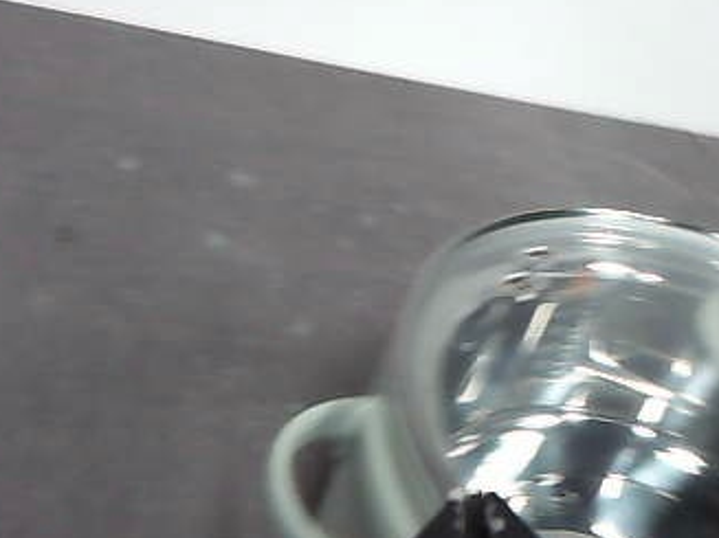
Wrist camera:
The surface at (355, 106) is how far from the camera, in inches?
Roughly 28.9 inches.
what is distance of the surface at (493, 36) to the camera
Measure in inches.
That's 31.9 inches.
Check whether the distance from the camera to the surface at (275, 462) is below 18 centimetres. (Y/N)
N.
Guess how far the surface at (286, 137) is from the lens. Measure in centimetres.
It's 67.7 centimetres away.
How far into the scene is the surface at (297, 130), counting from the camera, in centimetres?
About 68.6 centimetres.
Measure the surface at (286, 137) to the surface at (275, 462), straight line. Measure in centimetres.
43.2 centimetres
